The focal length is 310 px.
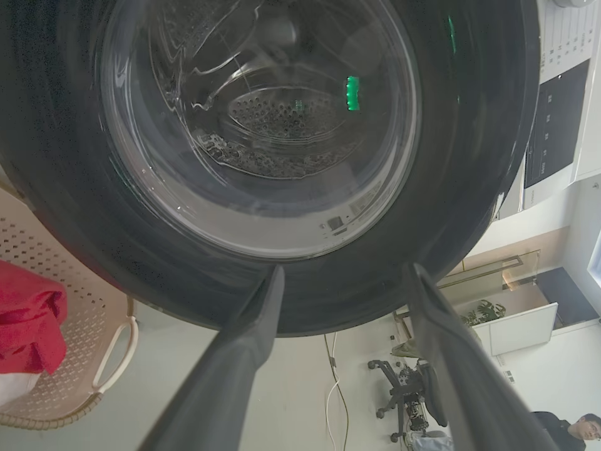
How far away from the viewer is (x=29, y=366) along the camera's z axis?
351mm

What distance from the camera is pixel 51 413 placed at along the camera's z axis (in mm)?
350

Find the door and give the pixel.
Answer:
(467, 157)

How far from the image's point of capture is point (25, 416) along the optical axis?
1.159 ft

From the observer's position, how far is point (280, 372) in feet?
3.776

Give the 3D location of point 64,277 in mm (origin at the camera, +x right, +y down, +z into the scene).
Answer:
(-298, 66, 424)

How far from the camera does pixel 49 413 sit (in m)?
0.353

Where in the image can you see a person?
(568, 428)

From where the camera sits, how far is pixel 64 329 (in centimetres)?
42.6

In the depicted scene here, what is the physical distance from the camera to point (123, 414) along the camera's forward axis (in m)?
0.557

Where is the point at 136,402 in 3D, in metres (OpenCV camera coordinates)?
(-0.293, 0.317, 0.591)

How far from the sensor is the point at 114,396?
0.560 meters

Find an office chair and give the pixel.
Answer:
(399, 388)
